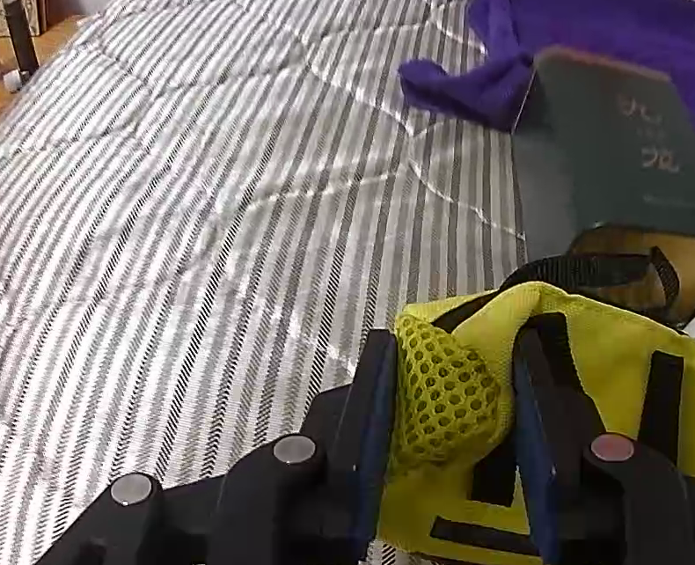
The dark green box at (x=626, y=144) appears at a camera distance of nineteen centimetres.
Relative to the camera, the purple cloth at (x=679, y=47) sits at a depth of thirty-seven centimetres.
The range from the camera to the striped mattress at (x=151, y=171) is twenty-five centimetres.
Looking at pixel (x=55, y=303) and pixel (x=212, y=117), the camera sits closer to pixel (x=55, y=303).
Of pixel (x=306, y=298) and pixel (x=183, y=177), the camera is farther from pixel (x=183, y=177).
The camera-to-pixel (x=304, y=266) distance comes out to twenty-three centimetres.
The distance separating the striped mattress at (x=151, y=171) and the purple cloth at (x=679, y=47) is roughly forty-two centimetres.
